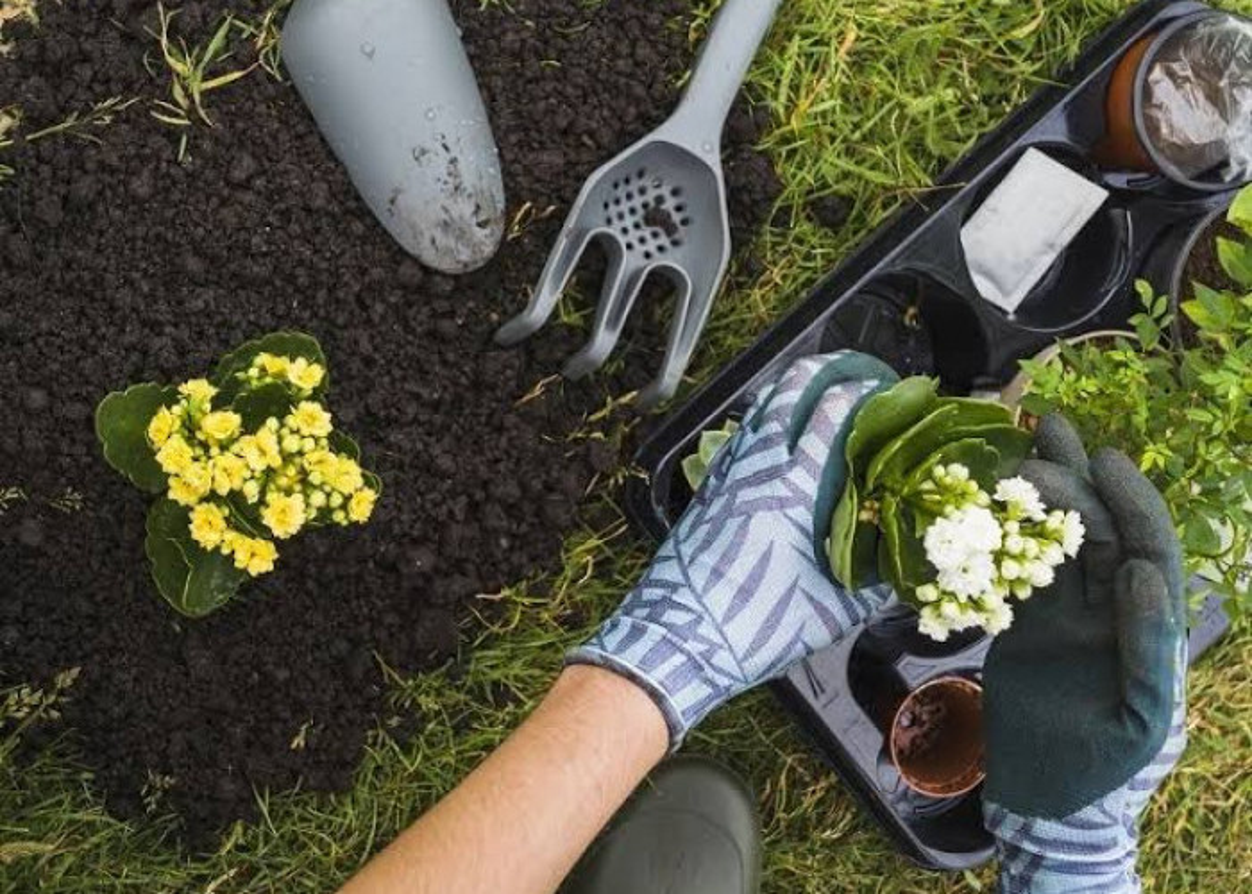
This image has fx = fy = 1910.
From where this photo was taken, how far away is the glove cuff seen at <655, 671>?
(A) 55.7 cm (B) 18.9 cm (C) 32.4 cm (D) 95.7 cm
D
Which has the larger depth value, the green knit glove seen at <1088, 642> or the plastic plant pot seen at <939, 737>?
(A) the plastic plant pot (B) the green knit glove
A
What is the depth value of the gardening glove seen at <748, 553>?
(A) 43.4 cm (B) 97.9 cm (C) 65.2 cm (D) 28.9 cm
B
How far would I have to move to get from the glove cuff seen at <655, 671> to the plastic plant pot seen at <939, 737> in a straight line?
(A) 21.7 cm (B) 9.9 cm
A
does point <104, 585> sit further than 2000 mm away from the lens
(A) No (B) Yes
A
